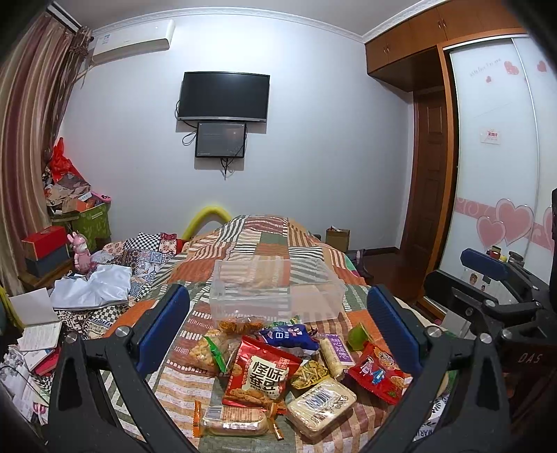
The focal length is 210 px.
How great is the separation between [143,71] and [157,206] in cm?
126.5

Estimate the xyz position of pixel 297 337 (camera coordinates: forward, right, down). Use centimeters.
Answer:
(27.3, 2.5, 15.8)

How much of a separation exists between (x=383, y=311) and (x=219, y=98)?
5.919 ft

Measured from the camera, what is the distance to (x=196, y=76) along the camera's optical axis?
1.340 m

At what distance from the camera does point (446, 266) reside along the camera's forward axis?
1.128 metres

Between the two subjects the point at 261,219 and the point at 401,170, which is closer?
the point at 261,219

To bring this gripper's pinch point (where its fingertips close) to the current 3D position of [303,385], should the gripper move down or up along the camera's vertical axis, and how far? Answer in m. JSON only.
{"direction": "down", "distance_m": 0.174}

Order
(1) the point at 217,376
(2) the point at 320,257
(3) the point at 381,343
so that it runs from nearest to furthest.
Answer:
(1) the point at 217,376
(3) the point at 381,343
(2) the point at 320,257

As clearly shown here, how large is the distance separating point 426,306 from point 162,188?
230.9 centimetres

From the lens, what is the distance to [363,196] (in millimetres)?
2089

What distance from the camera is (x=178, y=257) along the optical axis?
2.600 ft

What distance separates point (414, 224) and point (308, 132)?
153.2 cm

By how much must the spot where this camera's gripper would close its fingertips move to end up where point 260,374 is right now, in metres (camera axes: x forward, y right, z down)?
(0.087, -0.023, 0.150)

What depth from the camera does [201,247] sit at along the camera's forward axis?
83.6 cm

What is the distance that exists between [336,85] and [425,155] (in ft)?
3.965

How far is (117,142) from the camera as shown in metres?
1.358

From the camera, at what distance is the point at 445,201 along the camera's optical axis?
110.9 cm

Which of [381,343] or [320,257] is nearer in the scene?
[381,343]

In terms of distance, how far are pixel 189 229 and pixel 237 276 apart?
1.358m

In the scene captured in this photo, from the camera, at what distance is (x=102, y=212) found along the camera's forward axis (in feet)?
4.392

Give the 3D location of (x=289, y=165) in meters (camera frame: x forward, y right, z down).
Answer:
(1.820, 0.088, -0.518)

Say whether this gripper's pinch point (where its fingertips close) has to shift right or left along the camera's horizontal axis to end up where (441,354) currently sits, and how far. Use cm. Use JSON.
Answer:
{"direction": "right", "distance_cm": 5.7}

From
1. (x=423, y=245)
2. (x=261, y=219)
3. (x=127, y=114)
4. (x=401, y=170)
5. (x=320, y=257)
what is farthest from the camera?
(x=401, y=170)

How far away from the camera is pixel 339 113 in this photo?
1793mm

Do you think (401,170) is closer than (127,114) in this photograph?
No

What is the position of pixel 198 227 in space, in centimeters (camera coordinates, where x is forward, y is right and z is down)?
(174.1, -68.8, 1.9)

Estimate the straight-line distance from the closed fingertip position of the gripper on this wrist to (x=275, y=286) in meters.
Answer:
0.416
